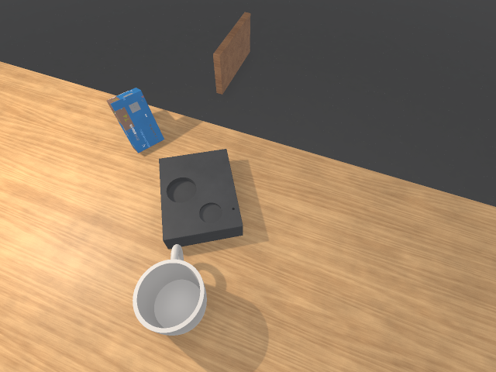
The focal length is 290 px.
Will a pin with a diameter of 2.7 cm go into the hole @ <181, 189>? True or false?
True
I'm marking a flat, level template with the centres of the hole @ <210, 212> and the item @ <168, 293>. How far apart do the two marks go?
13.4 cm
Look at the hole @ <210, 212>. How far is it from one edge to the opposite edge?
3.6 cm
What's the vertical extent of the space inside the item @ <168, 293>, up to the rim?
6.5 cm
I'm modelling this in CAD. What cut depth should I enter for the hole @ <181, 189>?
1.1 cm
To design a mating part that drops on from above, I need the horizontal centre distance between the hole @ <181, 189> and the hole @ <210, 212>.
6.5 cm
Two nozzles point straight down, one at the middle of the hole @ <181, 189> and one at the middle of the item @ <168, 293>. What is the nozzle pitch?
17.0 cm
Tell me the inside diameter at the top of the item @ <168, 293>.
7.6 cm
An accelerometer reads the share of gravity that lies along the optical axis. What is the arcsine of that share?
57°
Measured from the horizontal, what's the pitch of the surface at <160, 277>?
86°
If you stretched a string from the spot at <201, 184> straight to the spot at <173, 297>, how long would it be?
17.7 cm
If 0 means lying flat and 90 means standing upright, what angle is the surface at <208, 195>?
0°
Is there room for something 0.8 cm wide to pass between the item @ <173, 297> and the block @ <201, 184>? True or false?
True
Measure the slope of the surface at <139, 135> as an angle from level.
67°
